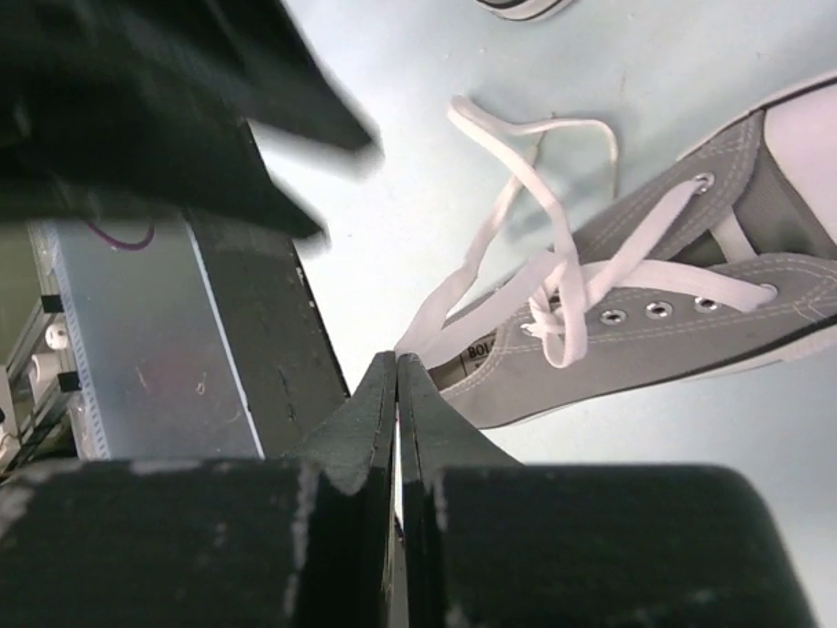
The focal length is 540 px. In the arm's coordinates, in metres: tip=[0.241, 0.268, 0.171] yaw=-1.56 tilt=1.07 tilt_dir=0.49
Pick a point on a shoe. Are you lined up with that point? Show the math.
Shoe: at (704, 276)
Where the gripper would land if it went straight down: (537, 343)
Gap right in the image ≈ 0.057 m
Gap up in the image ≈ 0.024 m
Image right, in the arm's axes = (cos(yaw), sin(yaw)) = (cos(-1.56), sin(-1.56)) = (0.011, -1.000)
Image up, in the arm's axes = (-sin(yaw), cos(yaw)) = (1.000, 0.011)
Move = gap right × image right + gap up × image up = 0.057 × (0.011, -1.000) + 0.024 × (1.000, 0.011) = (0.025, -0.057) m
Goal = tip + move = (0.241, 0.268) + (0.025, -0.057) = (0.266, 0.211) m
Length of the move = √(0.025² + (-0.057)²) = 0.062 m
Lined up (within 0.02 m)? 0.062 ≥ 0.02, so no
